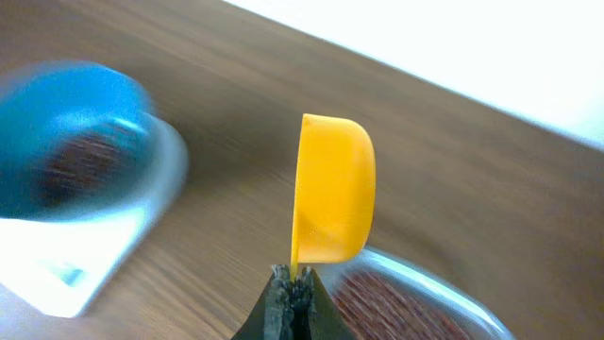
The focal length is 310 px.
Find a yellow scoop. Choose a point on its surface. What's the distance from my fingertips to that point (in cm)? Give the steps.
Where the fingertips would meet: at (298, 282), depth ≈ 9.5 cm
Yellow scoop: at (334, 201), depth ≈ 10.3 cm
Forward = object depth − fingertip depth = 10.3 − 9.5 = 0.8 cm
Right of the fingertips ≈ 1.2 cm
Down from the fingertips ≈ -2.4 cm
Total distance = √(forward² + right² + down²) = √(0.8² + 1.2² + (-2.4)²) = 2.8 cm
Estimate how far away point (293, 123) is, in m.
0.41
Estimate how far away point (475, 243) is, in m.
0.34
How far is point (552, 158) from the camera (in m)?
0.39
